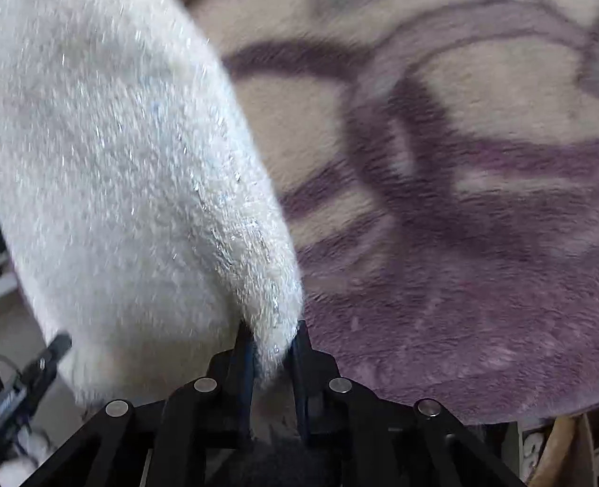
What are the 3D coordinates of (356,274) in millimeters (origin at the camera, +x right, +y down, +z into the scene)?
(46, 25, 233)

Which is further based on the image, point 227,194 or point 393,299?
point 393,299

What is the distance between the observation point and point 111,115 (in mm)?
111

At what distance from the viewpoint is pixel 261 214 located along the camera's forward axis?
0.390 ft

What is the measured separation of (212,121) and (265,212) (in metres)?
0.045

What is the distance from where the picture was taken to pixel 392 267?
0.219 meters

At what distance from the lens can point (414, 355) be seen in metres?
0.232

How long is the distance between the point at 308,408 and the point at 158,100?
132 millimetres

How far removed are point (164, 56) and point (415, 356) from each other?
0.275 meters

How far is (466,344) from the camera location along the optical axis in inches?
8.24

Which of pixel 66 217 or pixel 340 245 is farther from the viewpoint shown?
pixel 340 245

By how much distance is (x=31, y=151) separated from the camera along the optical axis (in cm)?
11.5

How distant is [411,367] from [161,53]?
0.288 meters

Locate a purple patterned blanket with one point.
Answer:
(462, 168)

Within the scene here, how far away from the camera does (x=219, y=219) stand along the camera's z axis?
115 millimetres

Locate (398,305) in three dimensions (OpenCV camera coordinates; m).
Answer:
(0.081, 0.049, 0.226)

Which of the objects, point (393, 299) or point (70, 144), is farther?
point (393, 299)

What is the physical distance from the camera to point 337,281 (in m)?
0.243

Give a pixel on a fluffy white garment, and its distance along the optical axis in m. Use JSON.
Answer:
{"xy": [124, 177], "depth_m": 0.122}
